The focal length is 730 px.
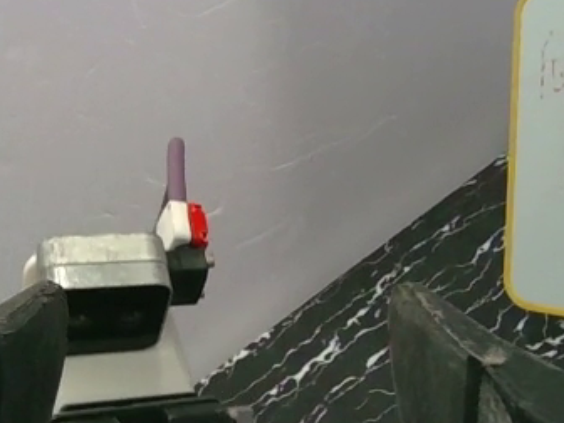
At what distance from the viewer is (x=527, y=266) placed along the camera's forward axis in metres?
0.62

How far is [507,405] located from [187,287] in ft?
0.59

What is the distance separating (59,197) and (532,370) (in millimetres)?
678

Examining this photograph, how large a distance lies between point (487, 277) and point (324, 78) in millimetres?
278

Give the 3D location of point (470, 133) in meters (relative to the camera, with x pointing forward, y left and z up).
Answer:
(0.910, -0.234, 0.097)

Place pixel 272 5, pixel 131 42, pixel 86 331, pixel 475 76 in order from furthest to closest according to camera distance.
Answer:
pixel 475 76 > pixel 272 5 > pixel 131 42 > pixel 86 331

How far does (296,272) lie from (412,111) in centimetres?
23.5

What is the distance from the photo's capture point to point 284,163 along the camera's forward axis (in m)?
0.82

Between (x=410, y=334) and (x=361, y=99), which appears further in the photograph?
(x=361, y=99)

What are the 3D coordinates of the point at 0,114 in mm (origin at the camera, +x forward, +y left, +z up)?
(682, 267, 91)

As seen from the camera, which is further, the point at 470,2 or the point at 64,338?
the point at 470,2

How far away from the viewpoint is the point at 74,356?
0.25 metres

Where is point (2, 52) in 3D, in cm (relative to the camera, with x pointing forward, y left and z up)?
(66.9, 26.0, 14.8)

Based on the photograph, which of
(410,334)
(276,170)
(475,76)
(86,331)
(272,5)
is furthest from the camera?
(475,76)

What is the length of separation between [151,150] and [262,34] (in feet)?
0.55

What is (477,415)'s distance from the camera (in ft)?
0.30

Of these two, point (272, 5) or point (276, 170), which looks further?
point (276, 170)

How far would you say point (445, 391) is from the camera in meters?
0.11

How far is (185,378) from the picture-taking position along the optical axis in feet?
0.85

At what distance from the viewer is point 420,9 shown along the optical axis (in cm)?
83.7

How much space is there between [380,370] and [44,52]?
1.430 feet

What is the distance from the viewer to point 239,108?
77.7 cm

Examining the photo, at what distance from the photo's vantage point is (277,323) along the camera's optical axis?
0.82m
